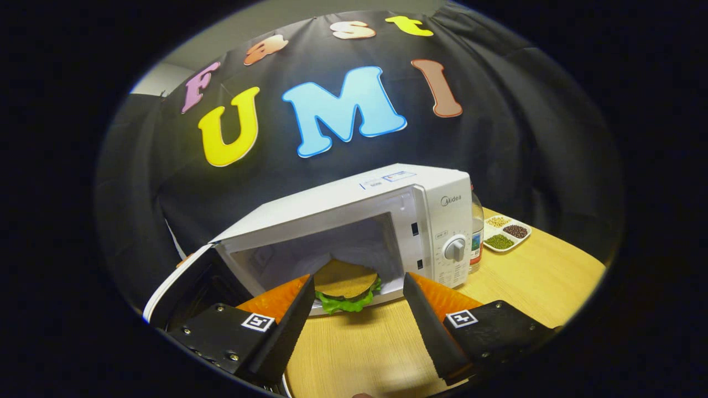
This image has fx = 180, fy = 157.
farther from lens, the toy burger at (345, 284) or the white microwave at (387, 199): the toy burger
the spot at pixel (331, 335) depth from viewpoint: 24 cm
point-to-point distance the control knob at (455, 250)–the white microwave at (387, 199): 13 cm
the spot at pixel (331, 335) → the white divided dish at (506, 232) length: 48 cm
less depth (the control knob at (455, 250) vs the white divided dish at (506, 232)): the control knob
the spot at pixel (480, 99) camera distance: 45 cm
